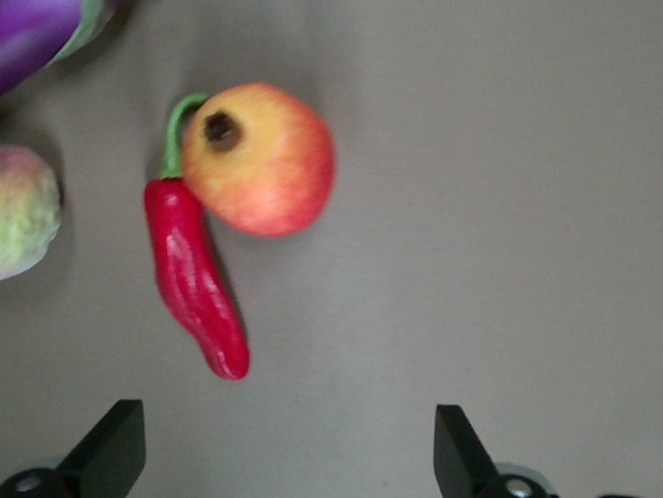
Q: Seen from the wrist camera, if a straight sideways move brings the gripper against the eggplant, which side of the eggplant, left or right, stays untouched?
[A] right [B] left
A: [B]
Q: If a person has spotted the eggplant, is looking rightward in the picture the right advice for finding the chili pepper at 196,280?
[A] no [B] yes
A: [B]
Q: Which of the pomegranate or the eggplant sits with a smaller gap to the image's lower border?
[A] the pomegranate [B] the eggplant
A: [A]
